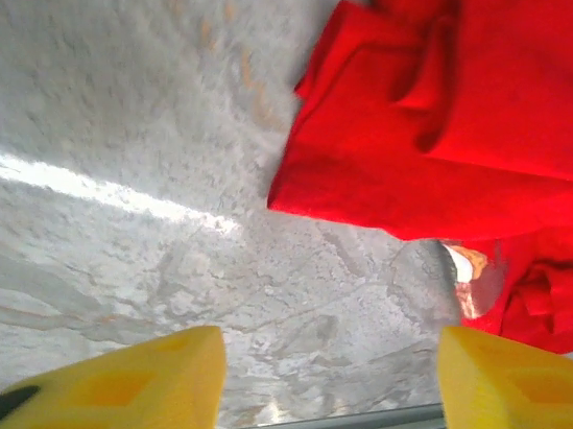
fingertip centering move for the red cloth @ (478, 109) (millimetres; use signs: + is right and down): +50, -38
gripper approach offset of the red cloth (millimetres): 69
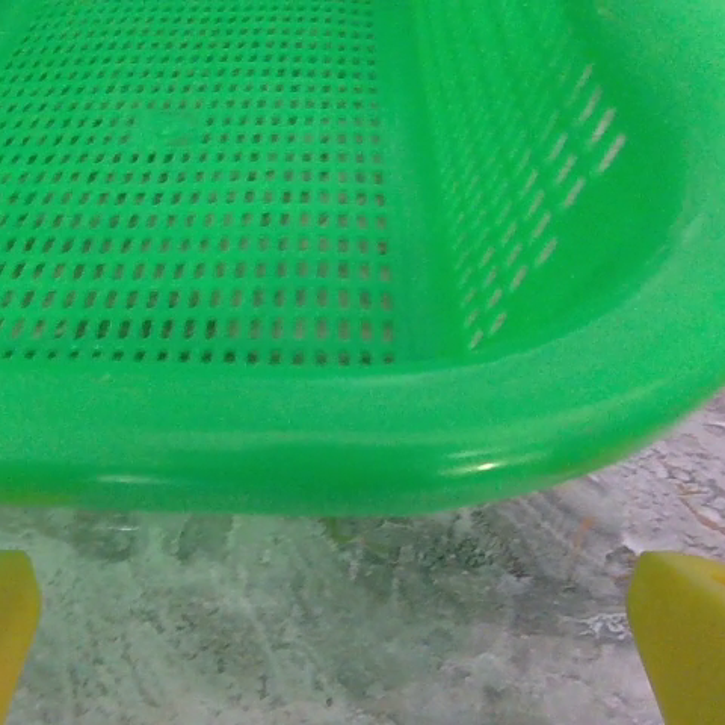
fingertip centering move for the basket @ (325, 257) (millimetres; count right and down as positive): -1, -19
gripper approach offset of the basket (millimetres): 122
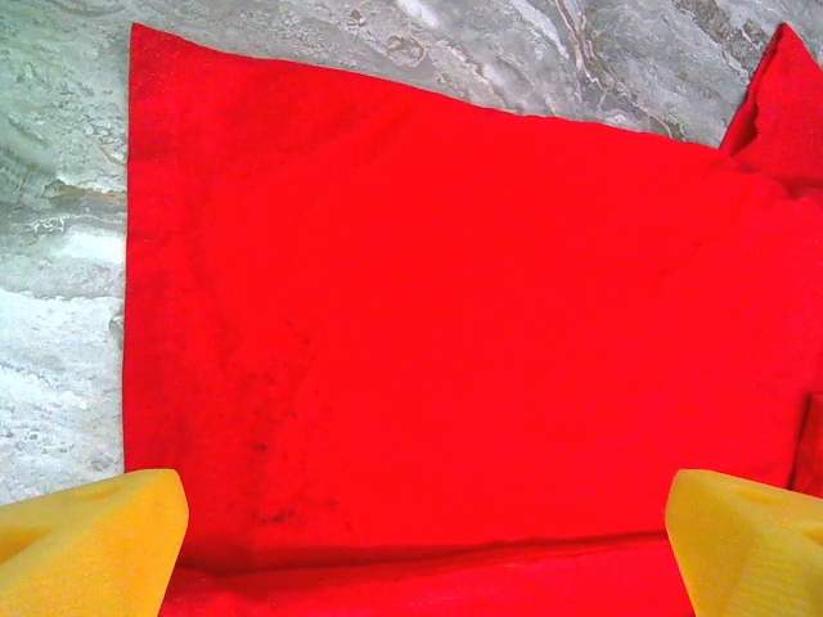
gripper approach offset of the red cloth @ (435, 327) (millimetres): 168
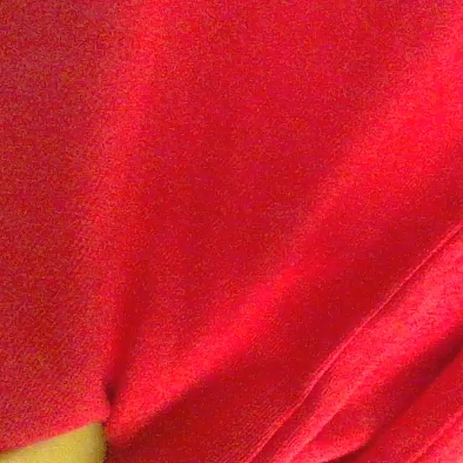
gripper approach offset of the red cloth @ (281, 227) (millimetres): 8
